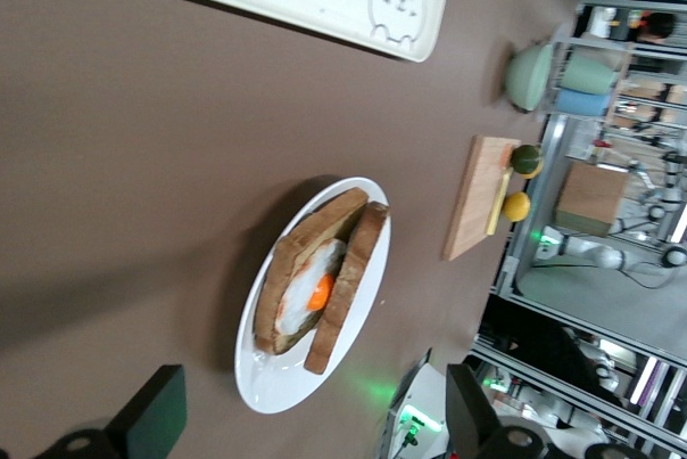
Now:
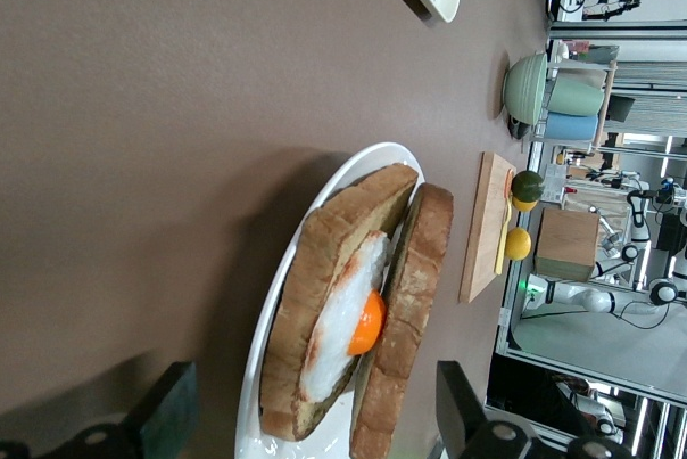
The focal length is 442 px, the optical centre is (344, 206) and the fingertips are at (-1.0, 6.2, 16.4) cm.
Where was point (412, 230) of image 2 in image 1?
[351, 241]
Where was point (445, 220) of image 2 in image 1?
[373, 236]
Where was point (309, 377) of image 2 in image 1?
[280, 322]
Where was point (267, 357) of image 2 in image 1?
[258, 308]
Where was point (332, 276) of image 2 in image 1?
[292, 272]
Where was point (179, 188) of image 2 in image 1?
[210, 221]
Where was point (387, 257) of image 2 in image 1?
[341, 251]
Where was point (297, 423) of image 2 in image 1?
[275, 345]
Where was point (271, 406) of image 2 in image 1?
[260, 334]
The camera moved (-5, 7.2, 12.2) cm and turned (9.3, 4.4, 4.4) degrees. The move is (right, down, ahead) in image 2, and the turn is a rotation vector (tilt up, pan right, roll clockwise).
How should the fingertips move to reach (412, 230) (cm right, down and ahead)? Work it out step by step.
In image 1: (351, 241)
Lens distortion: small
Without the rotation = (351, 241) rotated by (-9.3, -4.4, -4.4) degrees = (322, 316)
Shift in x = 322 - 412 = -90 px
Pixels from centre = 322 - 344 = -22 px
Depth = (focal length * move right - pixels from centre * move ahead) / shift = (442 * (-5) - (-22) * 12.2) / (-90) = (-2210 - (-268.4)) / (-90) = -1941.6 / (-90) = 21.6 cm
Right of the camera = (x - centre x) * depth / focal length = (412 - 344) * 21.6 / 442 = 3.3 cm
Down from the camera = (y - centre y) * depth / focal length = (230 - 206) * 21.6 / 442 = 1.2 cm
From the fingertips = (right, down, depth) - fingertips = (3.3, 1.2, 21.6) - (-1.0, 6.2, 16.4) = (4.3, -5.0, 5.2) cm
Would closing now pinch that exact spot? no
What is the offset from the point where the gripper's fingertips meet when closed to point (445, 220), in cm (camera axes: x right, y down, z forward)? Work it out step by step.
In image 1: (373, 236)
Lens distortion: small
Without the rotation = (373, 236) rotated by (-9.3, -4.4, -4.4) degrees = (344, 308)
Shift in x = 344 - 445 = -101 px
Pixels from centre = 344 - 344 = 0 px
Depth = (focal length * move right - pixels from centre * move ahead) / shift = (442 * (-5) - 0 * 12.2) / (-101) = (-2210 - 0) / (-101) = -2210 / (-101) = 21.9 cm
Right of the camera = (x - centre x) * depth / focal length = (445 - 344) * 21.9 / 442 = 5.0 cm
Down from the camera = (y - centre y) * depth / focal length = (220 - 206) * 21.9 / 442 = 0.7 cm
From the fingertips = (right, down, depth) - fingertips = (5.0, 0.7, 21.9) - (-1.0, 6.2, 16.4) = (6.0, -5.5, 5.5) cm
Would closing now pinch that exact spot? no
